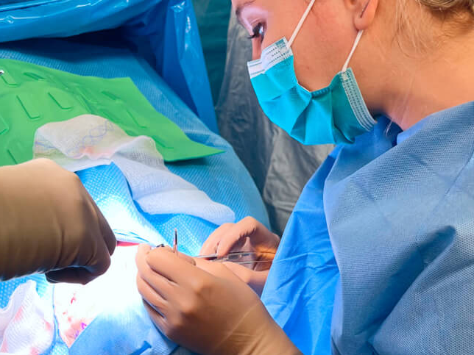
Is it the mask ear loop near (x=357, y=34) or the surface at (x=469, y=339) that's closer to the camera?
I'd say the surface at (x=469, y=339).

What's the range from the camera to the teal surgical mask in cm? Round it.
93 cm, roughly.

Not the pixel distance, the real one: how far is the teal surgical mask near (x=308, y=105) from the latex glove near (x=246, y=348) in cm? Round it.
24 cm or so.

How much distance lies between the mask ear loop near (x=357, y=34) and the surface at (x=14, y=222), point to point in cm? Round it.
Looks like 34 cm.

What's the straight distance from the surface at (x=293, y=66) over to the surface at (x=469, y=339) in cm? Round it.
Close to 32 cm.

